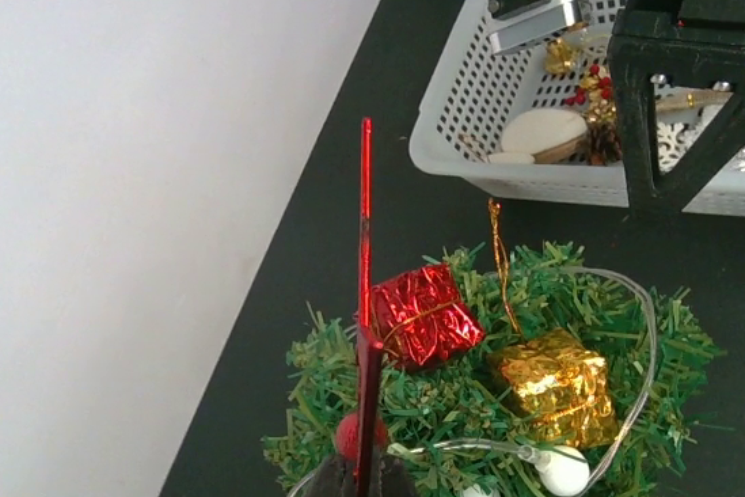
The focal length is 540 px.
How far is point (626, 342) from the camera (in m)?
0.20
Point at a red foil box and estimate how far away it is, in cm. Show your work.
Pixel: (425, 325)
Edge pixels: (400, 275), (443, 361)
Apparent span = sqrt((443 - 400)^2 + (361 - 275)^2) = 96 px
Physical span ≈ 3.5 cm
Depth = focal length * physical span / apparent span = 540 * 3.5 / 96 = 19.7 cm
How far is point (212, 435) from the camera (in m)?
0.60
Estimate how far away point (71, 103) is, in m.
0.48
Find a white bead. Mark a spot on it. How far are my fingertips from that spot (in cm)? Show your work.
Where the fingertips would meet: at (366, 484), depth ≈ 9.6 cm
White bead: at (565, 474), depth ≈ 16.6 cm
Forward = object depth - fingertip depth = 16.6 - 9.6 = 7.0 cm
Right of the fingertips ≈ 6.2 cm
Down from the fingertips ≈ 2.2 cm
Straight-line distance = sqrt(forward^2 + right^2 + down^2) = sqrt(7.0^2 + 6.2^2 + 2.2^2) = 9.6 cm
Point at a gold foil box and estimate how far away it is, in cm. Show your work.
Pixel: (555, 376)
Edge pixels: (539, 338), (579, 447)
Apparent span = sqrt((579 - 539)^2 + (447 - 338)^2) = 116 px
Physical span ≈ 4.0 cm
Depth = focal length * physical span / apparent span = 540 * 4.0 / 116 = 18.6 cm
